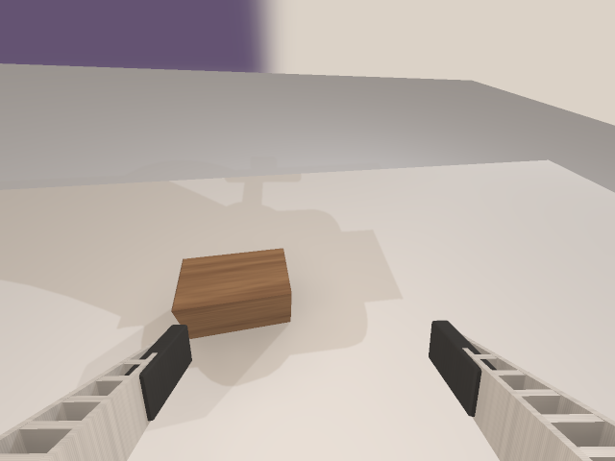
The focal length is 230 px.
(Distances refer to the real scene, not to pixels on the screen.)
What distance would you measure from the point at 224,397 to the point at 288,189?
0.173 metres

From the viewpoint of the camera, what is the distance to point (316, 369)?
11.7 centimetres

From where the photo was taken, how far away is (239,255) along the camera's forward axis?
4.97 inches

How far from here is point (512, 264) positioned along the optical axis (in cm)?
17.9

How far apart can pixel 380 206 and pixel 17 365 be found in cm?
25.0

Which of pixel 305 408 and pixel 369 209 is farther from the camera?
pixel 369 209

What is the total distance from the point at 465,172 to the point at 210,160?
1.586 metres

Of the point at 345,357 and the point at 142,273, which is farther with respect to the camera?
the point at 142,273

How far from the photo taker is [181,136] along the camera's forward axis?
1.812 meters

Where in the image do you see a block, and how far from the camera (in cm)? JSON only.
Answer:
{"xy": [233, 292], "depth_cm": 11.0}

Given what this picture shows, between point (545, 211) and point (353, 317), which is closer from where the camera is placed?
point (353, 317)

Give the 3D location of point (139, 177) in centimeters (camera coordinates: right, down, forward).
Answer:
(-98.7, -31.4, 136.9)

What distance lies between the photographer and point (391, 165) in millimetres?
1697

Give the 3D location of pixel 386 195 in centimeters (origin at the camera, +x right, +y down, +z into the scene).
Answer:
(8.1, -3.6, 23.7)

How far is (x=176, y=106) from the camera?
2.328 metres

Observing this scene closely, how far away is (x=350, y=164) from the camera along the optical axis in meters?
1.664

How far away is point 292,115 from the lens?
2354mm

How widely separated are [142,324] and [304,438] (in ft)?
0.330
